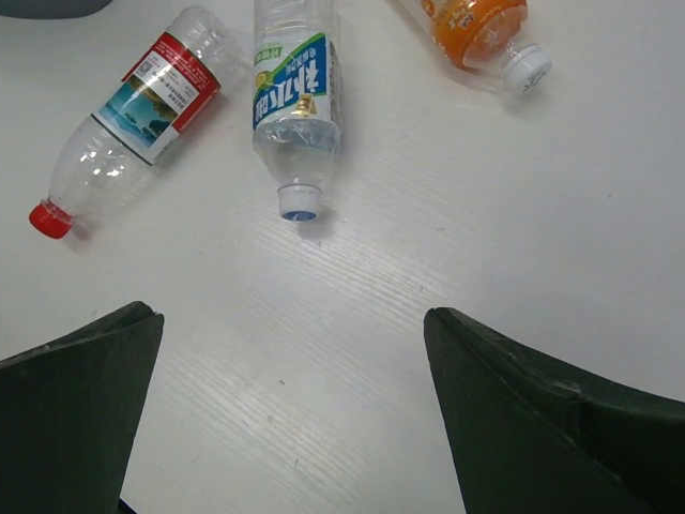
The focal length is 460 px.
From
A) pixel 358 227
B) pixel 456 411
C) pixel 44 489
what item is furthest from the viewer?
pixel 358 227

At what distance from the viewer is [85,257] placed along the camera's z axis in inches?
15.41

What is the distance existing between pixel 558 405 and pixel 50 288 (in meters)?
0.431

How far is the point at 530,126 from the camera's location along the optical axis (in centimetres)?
36.0

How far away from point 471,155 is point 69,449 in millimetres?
334

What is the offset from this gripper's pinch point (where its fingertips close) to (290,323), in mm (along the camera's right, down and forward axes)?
(-23, 34, 204)

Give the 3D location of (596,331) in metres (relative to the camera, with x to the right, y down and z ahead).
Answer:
(0.168, 0.049, 0.323)

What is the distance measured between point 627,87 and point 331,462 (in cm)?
34.7

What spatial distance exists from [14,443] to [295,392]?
28.0cm

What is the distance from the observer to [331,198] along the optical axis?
37.0 centimetres

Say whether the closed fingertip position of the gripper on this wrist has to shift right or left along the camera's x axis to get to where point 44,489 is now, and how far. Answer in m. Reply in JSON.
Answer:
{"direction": "left", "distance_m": 0.037}

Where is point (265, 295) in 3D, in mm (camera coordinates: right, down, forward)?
(-61, 30, 360)

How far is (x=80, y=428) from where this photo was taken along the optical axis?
0.303 feet

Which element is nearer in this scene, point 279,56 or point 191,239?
point 279,56

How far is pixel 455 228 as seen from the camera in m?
0.351

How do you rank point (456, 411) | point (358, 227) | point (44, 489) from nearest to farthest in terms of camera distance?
point (44, 489)
point (456, 411)
point (358, 227)

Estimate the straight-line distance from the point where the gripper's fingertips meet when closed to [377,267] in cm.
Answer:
20.9

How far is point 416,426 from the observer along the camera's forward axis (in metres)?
0.325

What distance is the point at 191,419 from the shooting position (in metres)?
0.347

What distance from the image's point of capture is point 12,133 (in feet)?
1.426

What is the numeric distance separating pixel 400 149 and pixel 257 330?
18.1cm

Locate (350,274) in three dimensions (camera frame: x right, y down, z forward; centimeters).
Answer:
(0.5, 1.3, 35.4)

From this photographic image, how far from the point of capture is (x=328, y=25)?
13.66 inches

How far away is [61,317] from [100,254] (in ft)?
0.212

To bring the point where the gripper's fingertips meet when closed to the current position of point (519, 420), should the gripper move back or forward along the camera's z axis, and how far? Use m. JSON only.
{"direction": "back", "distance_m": 0.058}

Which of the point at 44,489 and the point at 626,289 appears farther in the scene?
the point at 626,289

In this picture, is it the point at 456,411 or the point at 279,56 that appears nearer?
the point at 456,411
